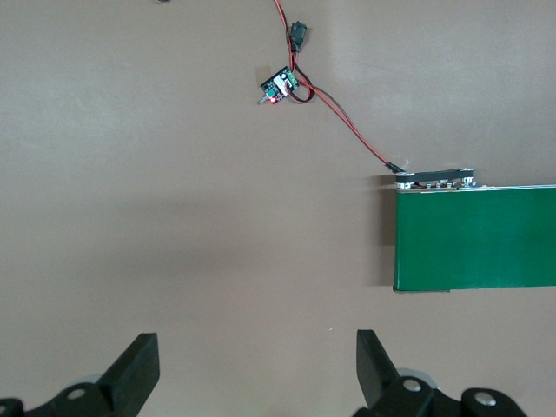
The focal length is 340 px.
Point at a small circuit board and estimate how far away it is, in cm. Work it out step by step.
Pixel: (282, 82)
Edges: (259, 101), (293, 75)
Span in pixels = √((293 - 259)² + (101 - 75)²) = 43 px
Real span ≈ 6.3 cm
Depth = focal length × real span / span in pixels = 340 × 6.3 / 43 = 49.8 cm
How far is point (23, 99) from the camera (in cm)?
53.5
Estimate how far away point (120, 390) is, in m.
0.115
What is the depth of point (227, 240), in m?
0.570
